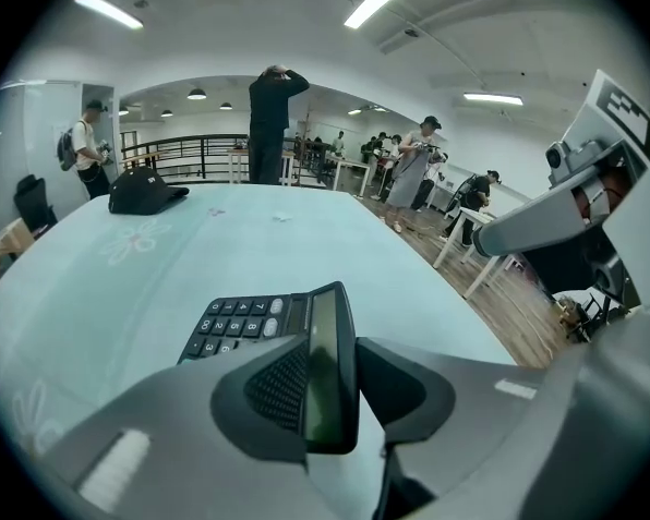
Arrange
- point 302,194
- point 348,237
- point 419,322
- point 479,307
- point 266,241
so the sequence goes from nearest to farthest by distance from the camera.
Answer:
point 419,322 → point 266,241 → point 348,237 → point 302,194 → point 479,307

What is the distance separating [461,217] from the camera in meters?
1.361

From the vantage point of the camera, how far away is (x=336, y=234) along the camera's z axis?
14.26 inches

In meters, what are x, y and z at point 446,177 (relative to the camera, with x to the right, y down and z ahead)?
(3.727, -2.571, 4.008)

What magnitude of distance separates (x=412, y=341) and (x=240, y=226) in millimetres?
360

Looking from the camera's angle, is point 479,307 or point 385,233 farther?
point 479,307

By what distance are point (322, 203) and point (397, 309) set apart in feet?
1.359

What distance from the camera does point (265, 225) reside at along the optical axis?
34.0cm

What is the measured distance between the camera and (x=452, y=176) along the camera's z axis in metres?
3.827

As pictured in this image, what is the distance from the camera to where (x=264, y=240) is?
0.294 m

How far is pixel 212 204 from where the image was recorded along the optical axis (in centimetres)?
38.0

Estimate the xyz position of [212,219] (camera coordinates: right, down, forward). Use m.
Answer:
(-0.247, -0.087, 0.318)

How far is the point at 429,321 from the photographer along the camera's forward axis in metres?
0.208

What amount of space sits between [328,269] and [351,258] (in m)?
0.059

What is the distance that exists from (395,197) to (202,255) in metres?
2.335

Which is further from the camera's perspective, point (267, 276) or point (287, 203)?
point (287, 203)

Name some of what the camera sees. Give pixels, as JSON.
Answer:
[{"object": "black cap", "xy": [145, 192]}, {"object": "calculator", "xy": [242, 324]}]

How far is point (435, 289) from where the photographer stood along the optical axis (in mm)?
268
